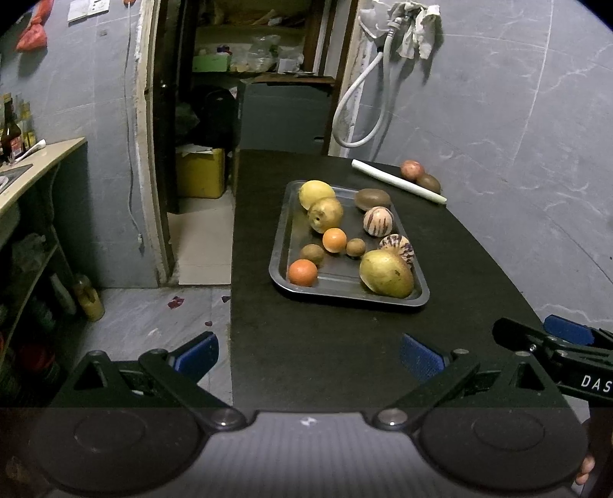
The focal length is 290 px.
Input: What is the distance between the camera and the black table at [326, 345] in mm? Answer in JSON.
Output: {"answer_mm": 284}
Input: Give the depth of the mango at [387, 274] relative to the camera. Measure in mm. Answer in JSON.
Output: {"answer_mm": 320}
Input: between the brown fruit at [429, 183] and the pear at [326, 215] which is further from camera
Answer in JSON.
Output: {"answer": "brown fruit"}
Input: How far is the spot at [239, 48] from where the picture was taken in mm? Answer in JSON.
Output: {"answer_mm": 1594}
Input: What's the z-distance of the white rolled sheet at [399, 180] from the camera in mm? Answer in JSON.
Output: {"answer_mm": 642}
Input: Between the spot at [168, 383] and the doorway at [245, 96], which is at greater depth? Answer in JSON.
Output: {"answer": "doorway at [245, 96]"}
